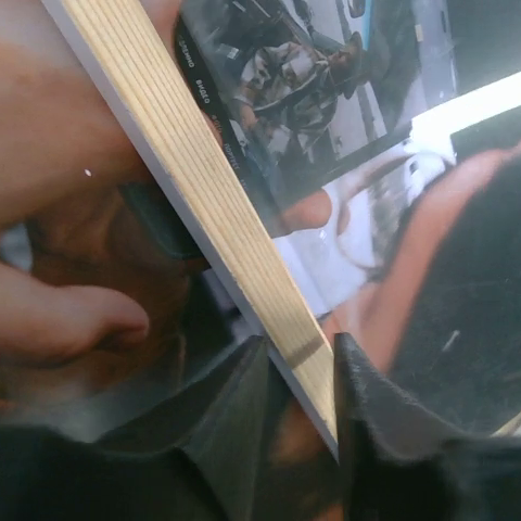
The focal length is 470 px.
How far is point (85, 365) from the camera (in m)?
0.14
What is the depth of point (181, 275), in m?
0.15
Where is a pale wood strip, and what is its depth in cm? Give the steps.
Pixel: (185, 185)
Endpoints: (188, 230), (245, 193)
Size in the image = √((245 - 188)² + (230 - 193)²) = 68 px
Real size ≈ 2.1 cm
Depth = focal length × real size / size in the image = 470 × 2.1 / 68 = 14.5 cm
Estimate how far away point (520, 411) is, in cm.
27.0
